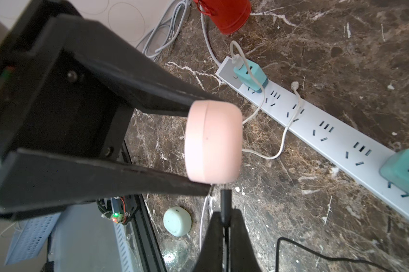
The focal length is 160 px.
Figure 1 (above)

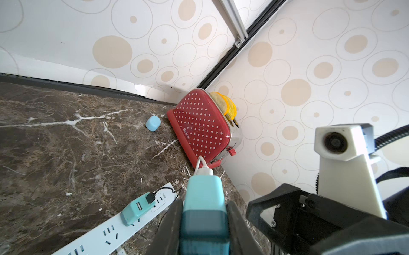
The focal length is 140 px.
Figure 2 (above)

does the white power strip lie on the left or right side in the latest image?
left
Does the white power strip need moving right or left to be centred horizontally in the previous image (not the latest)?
left
